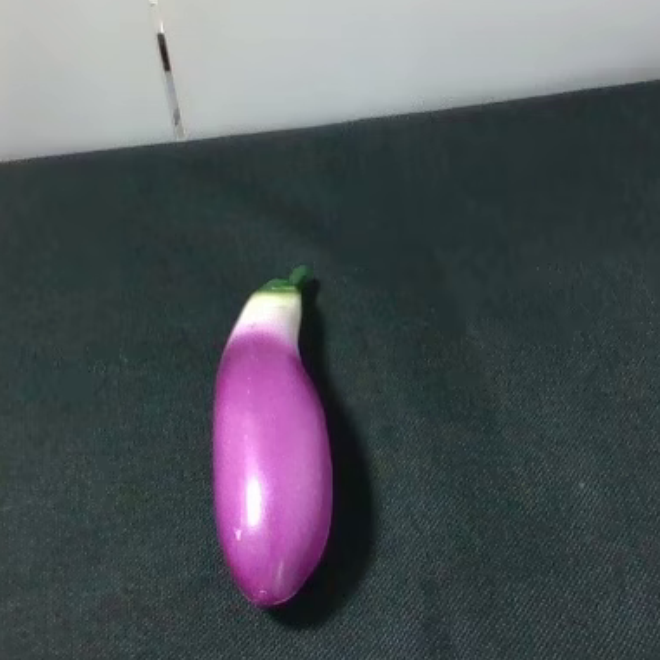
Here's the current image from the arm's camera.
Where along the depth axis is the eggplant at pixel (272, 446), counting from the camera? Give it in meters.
0.436 meters

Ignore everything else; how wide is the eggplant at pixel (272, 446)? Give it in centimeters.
5.0 centimeters

